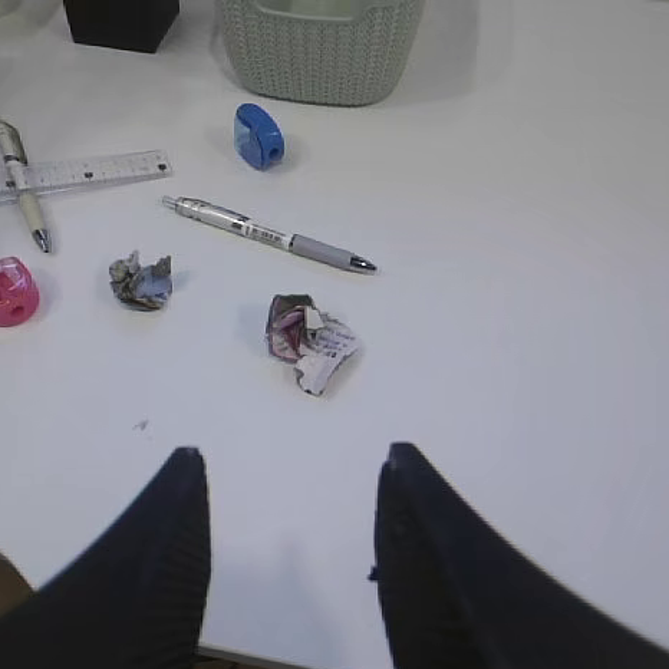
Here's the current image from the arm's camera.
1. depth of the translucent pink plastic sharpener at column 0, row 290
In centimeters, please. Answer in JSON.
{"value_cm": 41}
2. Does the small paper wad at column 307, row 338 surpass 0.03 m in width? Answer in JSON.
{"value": true}
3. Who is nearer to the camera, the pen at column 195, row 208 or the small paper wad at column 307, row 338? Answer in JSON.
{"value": "small paper wad"}
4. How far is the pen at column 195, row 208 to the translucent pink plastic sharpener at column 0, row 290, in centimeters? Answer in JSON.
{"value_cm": 13}
